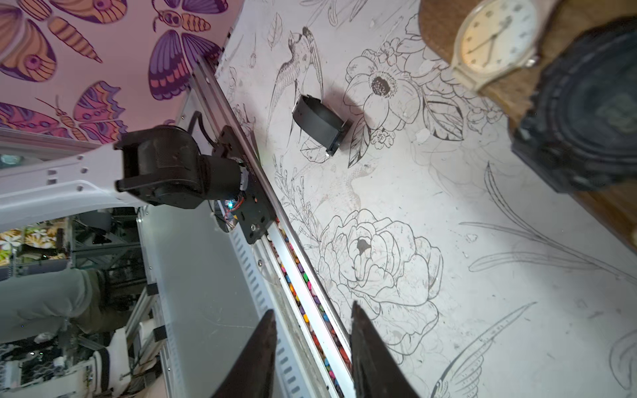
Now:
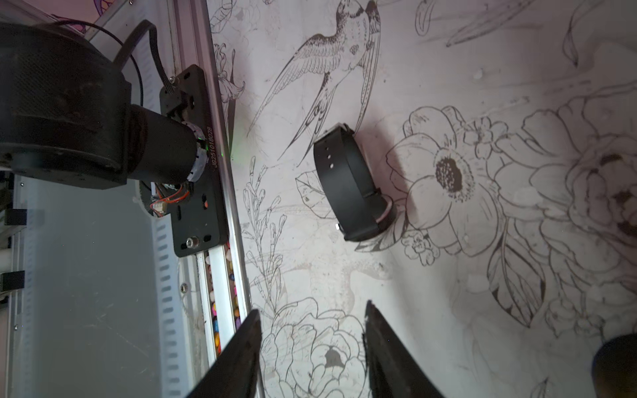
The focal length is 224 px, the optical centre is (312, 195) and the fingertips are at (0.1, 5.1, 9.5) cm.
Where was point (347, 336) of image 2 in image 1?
[365, 224]
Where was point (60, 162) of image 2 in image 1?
[174, 188]
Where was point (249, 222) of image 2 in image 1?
[284, 195]
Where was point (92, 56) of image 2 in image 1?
[180, 132]
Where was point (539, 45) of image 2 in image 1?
out of view
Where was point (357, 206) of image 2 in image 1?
[334, 135]
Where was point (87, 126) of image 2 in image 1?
[185, 167]
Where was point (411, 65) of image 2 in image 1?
[336, 44]
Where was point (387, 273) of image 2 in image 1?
[371, 168]
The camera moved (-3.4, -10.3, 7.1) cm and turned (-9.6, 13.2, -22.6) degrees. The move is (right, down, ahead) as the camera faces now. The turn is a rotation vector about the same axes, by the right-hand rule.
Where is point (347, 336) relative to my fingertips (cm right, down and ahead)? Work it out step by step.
Same point in image 1: (365, 224)
Lens distortion: small
Without the rotation = (365, 224) rotated by (9.6, -13.2, 22.6) degrees = (306, 194)
Disparity in y = 194 - 336 = -142 px
Pixels from centre = 194 - 195 = -1 px
Depth = (focal length * move down - pixels from centre * move ahead) / disparity = (224 * (-10.3) - (-1) * 7.1) / (-142) = (-2307.2 - (-7.1)) / (-142) = -2300.1 / (-142) = 16.2 cm
Right of the camera: about 2.5 cm
Down from the camera: about 9.5 cm
From the fingertips = (right, down, depth) - fingertips = (2.5, 9.5, 16.2) - (0.1, 5.1, 9.5) = (2.4, 4.4, 6.7) cm
If I closed now, would that point be between the fingertips? no
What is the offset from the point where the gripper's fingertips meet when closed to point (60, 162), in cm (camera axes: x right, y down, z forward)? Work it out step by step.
Same point in image 1: (174, 188)
Lens distortion: small
Without the rotation = (174, 188) rotated by (9.6, -13.2, 22.6) degrees = (108, 67)
Disparity in y = 67 - 162 = -95 px
Pixels from centre = 67 - 195 = -128 px
Depth = (focal length * move down - pixels from centre * move ahead) / disparity = (224 * (-10.3) - (-128) * 7.1) / (-95) = (-2307.2 - (-908.8)) / (-95) = -1398.4 / (-95) = 14.7 cm
Right of the camera: about -16.6 cm
Down from the camera: about -2.0 cm
From the fingertips = (right, down, depth) - fingertips = (-16.6, -2.0, 14.7) - (0.1, 5.1, 9.5) = (-16.7, -7.1, 5.2) cm
If I closed now, would that point be between the fingertips? no
